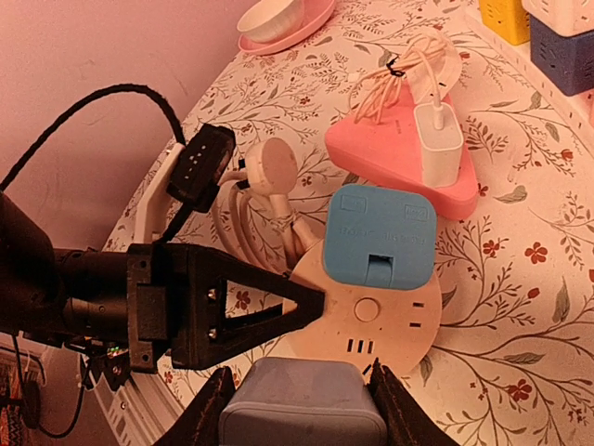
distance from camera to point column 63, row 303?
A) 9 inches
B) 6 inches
B)
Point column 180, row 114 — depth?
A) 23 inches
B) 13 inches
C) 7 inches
A)
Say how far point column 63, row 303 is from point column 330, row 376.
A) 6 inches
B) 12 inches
A)
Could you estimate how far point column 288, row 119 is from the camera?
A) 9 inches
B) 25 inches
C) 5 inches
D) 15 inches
D)
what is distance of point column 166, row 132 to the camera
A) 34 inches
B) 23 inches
B)
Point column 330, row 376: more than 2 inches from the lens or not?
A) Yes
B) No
A)
